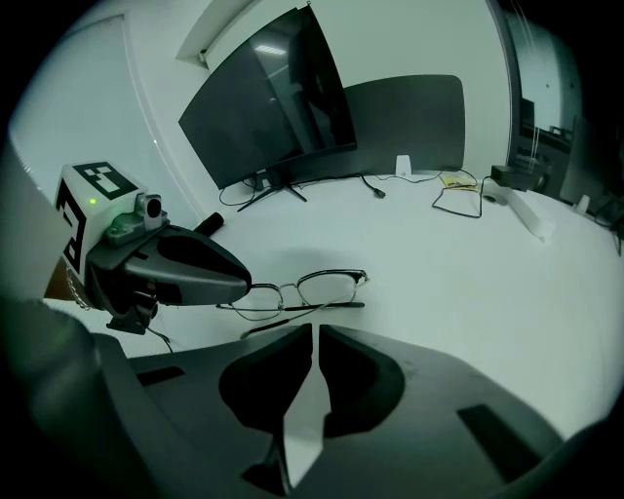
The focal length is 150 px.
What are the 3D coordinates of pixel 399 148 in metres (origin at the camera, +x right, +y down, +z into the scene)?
(0.221, -0.267, 0.307)

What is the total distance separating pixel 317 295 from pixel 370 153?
15.85 inches

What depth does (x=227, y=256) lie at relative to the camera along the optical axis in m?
0.14

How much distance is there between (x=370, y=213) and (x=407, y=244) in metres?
0.10

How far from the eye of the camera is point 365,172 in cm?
40.4

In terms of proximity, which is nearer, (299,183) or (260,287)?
(260,287)

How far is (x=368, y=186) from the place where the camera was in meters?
0.36

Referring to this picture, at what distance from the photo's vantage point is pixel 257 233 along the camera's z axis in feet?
1.15

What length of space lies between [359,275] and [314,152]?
1.086 feet

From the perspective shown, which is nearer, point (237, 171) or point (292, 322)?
point (292, 322)

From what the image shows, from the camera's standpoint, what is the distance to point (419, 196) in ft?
0.85

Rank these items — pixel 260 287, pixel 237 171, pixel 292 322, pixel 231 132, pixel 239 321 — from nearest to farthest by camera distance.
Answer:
pixel 292 322 → pixel 239 321 → pixel 260 287 → pixel 231 132 → pixel 237 171

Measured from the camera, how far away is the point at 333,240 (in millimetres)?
239

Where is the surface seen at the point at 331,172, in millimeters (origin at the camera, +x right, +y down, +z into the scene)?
(60, -262, 453)

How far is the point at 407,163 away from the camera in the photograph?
0.32 metres

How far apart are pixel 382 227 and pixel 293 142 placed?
1.037 feet

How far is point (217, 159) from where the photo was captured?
0.46 m
